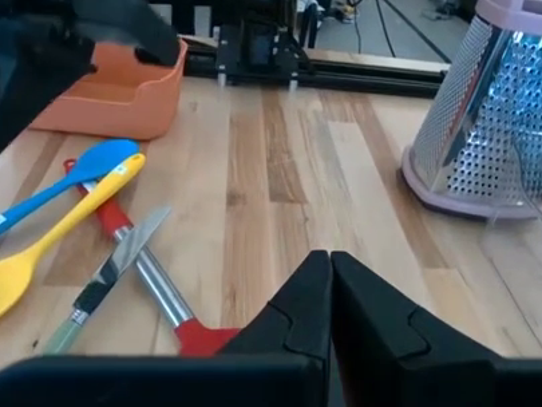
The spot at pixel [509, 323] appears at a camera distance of 35.2 centimeters.
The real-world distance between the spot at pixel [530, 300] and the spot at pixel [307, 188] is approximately 23.6 centimeters.
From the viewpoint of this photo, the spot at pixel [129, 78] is 57.3 centimeters away.
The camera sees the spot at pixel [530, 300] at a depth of 37.4 centimeters.
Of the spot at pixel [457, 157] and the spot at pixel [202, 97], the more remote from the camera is the spot at pixel [202, 97].
